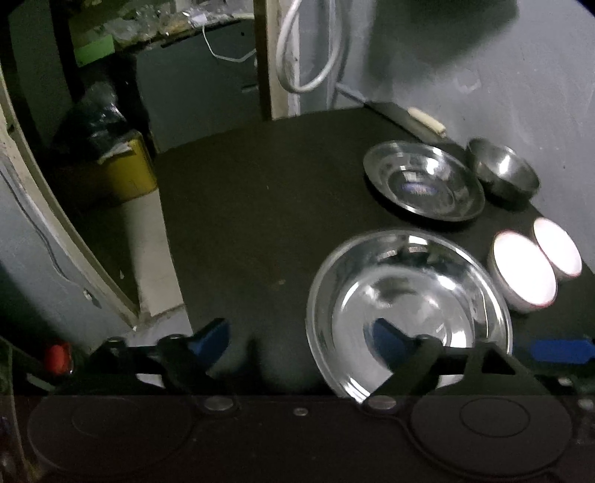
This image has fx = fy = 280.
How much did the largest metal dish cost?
Can't tell from the photo.
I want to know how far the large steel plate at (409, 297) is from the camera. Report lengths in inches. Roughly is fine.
8
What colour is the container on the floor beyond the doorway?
Yellow.
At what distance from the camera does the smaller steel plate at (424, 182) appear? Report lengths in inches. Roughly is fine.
13
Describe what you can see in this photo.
A dark tabletop holds several shiny metal dishes, two white cups or bowls, and a long flat tool with a pale handle near the wall. Parts of a dark gripper with blue tips show along the bottom edge. On the left, a doorway opens onto a cluttered area with plastic bags and other items.
